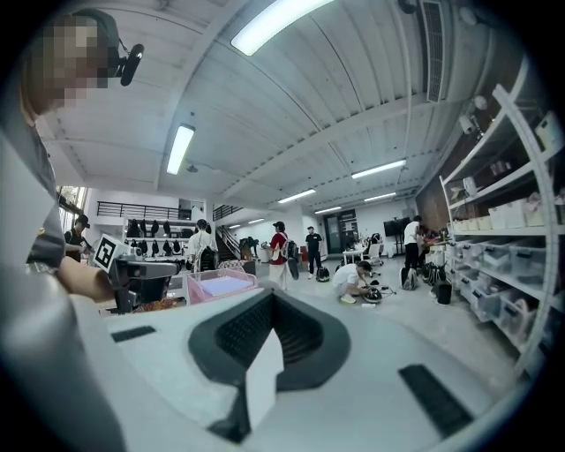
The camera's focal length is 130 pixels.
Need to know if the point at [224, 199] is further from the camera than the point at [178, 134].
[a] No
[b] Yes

b

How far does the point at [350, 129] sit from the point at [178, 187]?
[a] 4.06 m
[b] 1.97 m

a

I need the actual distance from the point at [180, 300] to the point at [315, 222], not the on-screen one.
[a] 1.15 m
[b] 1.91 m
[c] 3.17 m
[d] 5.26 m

d

